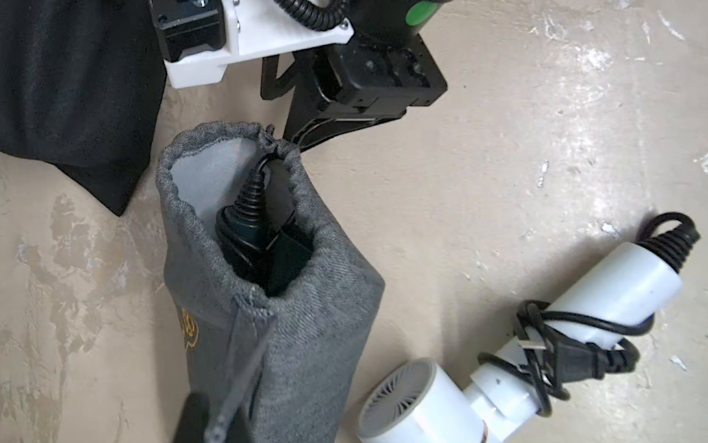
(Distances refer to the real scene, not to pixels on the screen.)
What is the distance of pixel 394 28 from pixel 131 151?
220 mm

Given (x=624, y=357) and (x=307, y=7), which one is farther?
(x=624, y=357)

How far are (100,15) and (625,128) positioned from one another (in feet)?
1.199

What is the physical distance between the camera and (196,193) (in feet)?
0.883

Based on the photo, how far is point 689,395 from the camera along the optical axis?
0.366m

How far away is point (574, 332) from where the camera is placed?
0.320m

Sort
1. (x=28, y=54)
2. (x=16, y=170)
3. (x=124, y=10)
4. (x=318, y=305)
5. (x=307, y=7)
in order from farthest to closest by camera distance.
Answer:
(x=16, y=170)
(x=124, y=10)
(x=28, y=54)
(x=318, y=305)
(x=307, y=7)

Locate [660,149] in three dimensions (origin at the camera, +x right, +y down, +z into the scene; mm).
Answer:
(186, -47, 359)

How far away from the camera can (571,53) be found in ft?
1.167

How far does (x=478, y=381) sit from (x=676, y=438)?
0.126 meters

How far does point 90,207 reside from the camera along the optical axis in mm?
354

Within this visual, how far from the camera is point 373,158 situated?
1.168ft

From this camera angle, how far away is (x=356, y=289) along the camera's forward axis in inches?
9.61

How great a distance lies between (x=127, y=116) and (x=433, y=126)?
225 mm

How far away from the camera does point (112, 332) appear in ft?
1.178

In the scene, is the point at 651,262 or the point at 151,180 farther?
the point at 151,180

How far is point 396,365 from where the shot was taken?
36.3 cm

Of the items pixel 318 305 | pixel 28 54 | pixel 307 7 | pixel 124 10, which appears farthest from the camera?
pixel 124 10

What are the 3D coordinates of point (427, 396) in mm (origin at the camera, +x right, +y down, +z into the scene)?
(36, 92, 302)

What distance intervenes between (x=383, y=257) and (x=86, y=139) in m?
0.232

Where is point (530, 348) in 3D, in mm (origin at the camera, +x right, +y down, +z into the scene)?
(91, 63, 307)

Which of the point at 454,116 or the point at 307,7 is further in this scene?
the point at 454,116

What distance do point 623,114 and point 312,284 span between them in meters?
0.249
